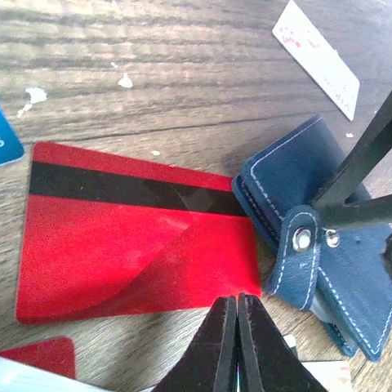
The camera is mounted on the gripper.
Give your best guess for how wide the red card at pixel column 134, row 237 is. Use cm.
5.4

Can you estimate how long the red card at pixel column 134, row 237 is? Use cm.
8.5

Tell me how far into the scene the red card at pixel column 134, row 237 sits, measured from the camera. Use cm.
10.8

